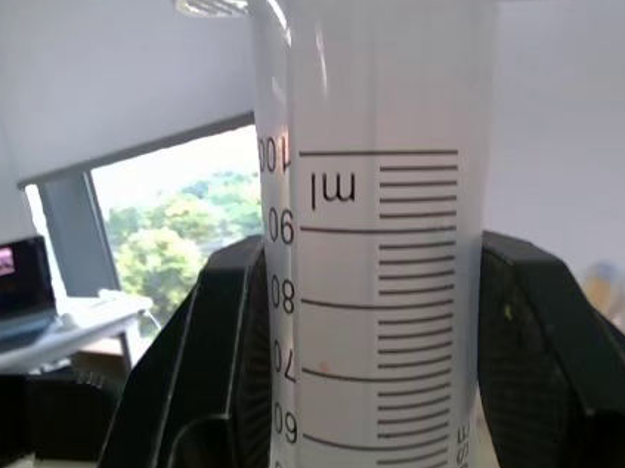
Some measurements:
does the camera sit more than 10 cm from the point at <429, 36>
no
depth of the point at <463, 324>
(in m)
0.086 m
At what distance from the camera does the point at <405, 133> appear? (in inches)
3.1 in
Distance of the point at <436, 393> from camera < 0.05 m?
no
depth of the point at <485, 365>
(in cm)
8.7 cm
